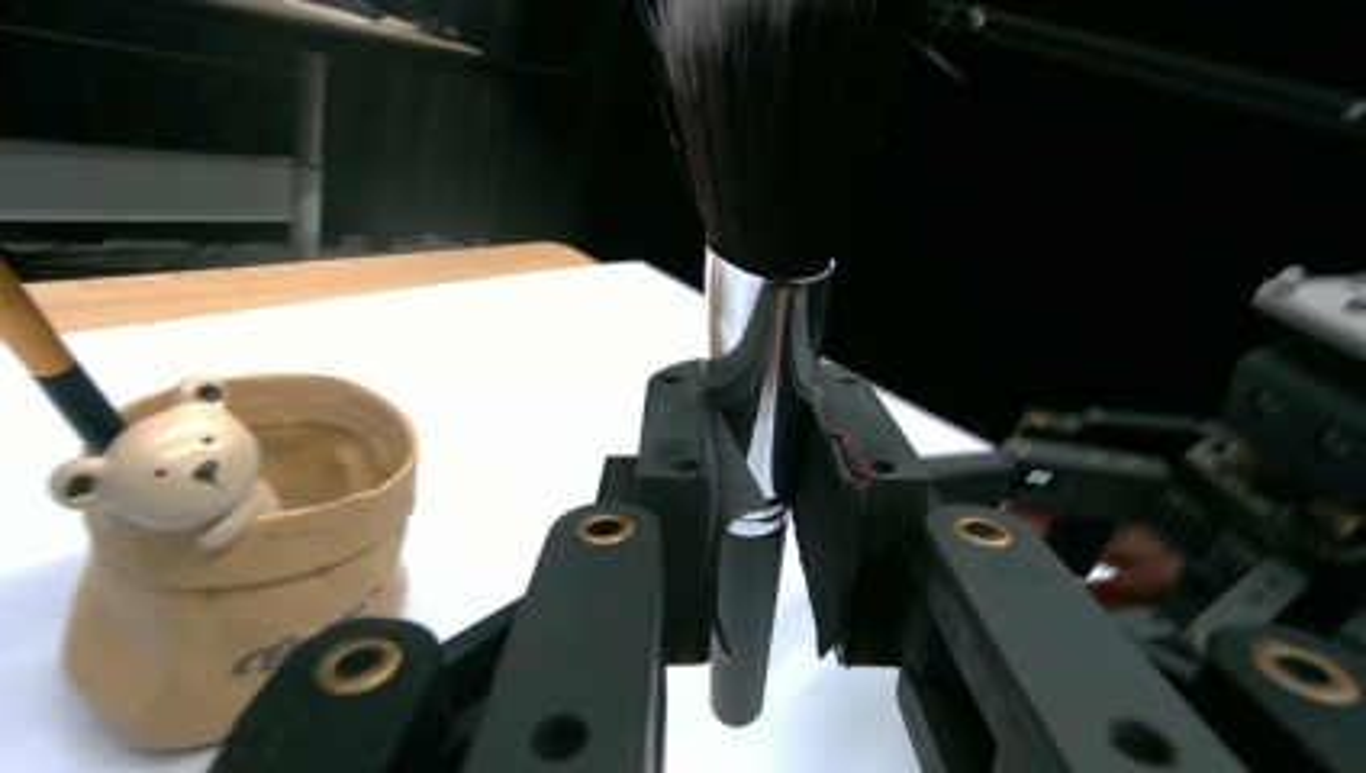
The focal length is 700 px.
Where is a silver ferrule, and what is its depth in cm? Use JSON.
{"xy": [765, 314], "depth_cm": 8.4}
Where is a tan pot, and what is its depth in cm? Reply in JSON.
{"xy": [188, 620], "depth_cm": 16.5}
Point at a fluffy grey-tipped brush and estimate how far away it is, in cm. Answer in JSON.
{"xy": [781, 69], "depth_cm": 6.6}
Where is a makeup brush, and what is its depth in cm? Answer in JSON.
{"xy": [27, 330], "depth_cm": 13.1}
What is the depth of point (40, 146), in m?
1.261
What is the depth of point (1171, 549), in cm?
21.4
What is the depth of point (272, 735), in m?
0.049
